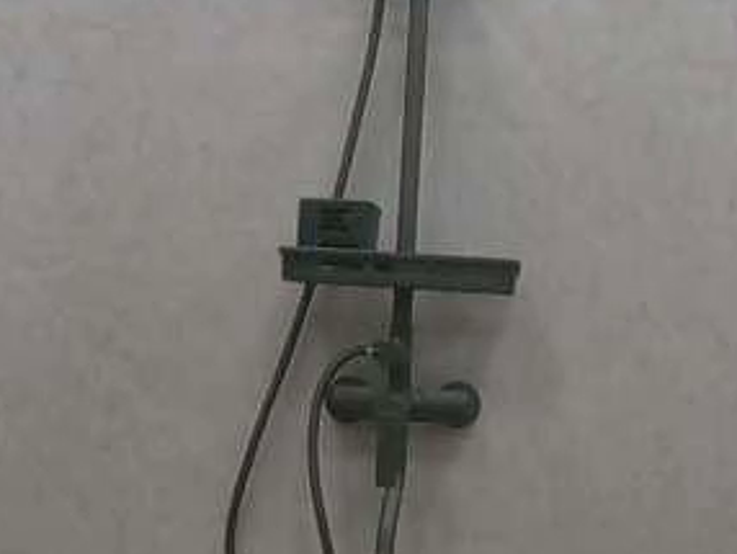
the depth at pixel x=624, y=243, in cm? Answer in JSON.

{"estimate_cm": 126.1}

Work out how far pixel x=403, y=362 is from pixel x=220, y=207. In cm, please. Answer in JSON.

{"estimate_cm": 31.4}

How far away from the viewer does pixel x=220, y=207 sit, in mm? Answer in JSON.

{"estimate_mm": 1337}

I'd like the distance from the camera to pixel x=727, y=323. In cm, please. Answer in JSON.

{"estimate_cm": 123.9}

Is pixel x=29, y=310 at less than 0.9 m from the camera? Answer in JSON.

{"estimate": false}

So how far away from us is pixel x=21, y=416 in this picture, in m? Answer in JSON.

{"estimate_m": 1.372}

